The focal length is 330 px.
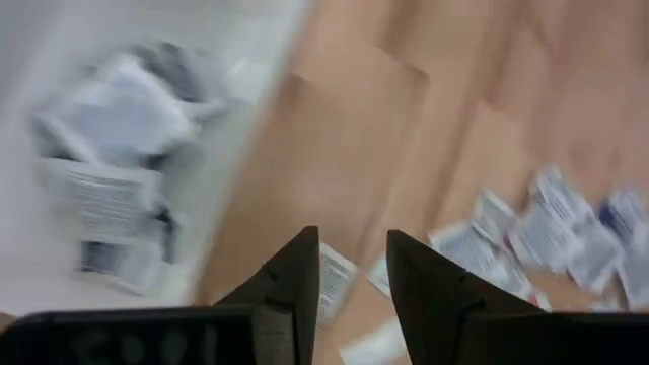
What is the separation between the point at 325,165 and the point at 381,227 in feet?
0.19

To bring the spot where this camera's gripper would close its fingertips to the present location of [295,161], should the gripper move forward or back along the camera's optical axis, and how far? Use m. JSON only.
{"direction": "forward", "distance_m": 0.102}

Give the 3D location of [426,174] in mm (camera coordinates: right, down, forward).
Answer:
(70, -8, 232)

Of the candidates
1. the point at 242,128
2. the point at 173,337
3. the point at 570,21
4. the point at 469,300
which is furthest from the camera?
the point at 570,21

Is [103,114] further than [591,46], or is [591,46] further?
[591,46]

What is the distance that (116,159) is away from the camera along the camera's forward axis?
0.15 m

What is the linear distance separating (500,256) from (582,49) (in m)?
0.19

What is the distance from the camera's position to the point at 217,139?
198 mm

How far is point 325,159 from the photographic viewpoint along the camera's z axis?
0.22 meters

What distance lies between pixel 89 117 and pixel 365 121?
0.505 feet

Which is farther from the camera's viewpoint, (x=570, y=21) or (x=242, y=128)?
(x=570, y=21)

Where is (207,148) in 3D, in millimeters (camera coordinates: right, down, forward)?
(-72, -22, 196)

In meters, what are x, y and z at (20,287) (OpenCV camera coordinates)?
(-0.151, 0.050, 0.161)

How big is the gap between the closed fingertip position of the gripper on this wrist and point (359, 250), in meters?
0.11

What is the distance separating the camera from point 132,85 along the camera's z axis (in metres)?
0.15

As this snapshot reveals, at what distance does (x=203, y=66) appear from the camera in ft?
0.65

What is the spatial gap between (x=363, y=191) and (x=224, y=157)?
0.300ft

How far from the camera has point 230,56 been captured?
0.20 metres

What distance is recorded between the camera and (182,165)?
0.595 ft

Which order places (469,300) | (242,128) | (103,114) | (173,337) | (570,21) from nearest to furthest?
(173,337) → (469,300) → (103,114) → (242,128) → (570,21)

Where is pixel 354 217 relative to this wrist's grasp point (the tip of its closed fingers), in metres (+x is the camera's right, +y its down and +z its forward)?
(0.008, 0.002, 0.109)

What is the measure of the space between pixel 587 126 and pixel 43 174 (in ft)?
1.25

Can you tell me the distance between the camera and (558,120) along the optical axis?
10.21 inches

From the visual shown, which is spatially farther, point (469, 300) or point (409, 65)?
point (409, 65)

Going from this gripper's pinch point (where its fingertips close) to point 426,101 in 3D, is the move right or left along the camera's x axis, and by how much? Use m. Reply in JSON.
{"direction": "right", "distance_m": 0.061}

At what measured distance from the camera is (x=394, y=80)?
229 mm

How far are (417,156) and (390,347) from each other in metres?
0.13
